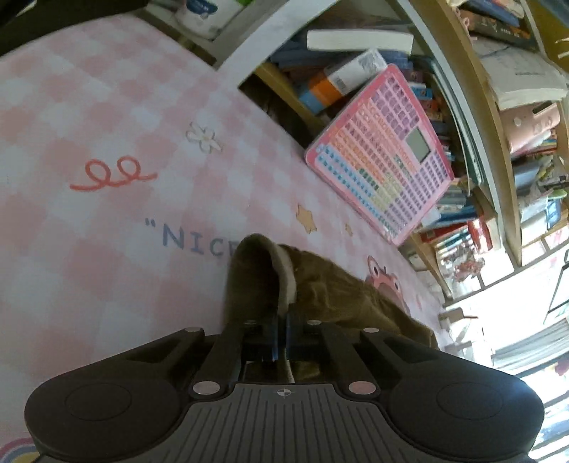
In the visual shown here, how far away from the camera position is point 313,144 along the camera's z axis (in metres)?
0.356

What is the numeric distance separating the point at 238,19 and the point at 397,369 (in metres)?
0.452

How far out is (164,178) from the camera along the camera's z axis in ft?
0.567

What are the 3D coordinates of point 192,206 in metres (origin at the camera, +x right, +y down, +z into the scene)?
(-0.067, -0.029, 0.184)

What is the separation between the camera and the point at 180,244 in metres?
0.163

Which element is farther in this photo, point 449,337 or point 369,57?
point 449,337

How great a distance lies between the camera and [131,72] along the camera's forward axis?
181 millimetres

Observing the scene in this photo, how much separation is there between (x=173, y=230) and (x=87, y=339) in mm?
89

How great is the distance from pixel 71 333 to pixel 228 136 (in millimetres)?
231

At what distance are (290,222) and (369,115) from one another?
0.737ft

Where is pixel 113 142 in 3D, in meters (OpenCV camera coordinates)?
(-0.120, -0.072, 0.147)

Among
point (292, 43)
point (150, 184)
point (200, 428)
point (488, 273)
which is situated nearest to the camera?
point (200, 428)

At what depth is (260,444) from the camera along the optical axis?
0.137ft

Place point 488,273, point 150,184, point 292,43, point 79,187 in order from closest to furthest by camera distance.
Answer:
1. point 79,187
2. point 150,184
3. point 292,43
4. point 488,273

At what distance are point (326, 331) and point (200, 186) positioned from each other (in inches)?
5.99

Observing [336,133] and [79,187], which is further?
[336,133]

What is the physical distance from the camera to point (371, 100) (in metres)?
0.338

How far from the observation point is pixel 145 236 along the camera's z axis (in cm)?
14.5

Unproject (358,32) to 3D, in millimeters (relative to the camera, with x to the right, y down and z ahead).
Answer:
(94, -274, 251)

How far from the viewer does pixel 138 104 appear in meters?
0.177

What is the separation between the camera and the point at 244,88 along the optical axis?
0.349m

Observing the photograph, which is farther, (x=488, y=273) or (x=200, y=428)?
(x=488, y=273)

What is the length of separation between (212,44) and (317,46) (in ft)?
0.583
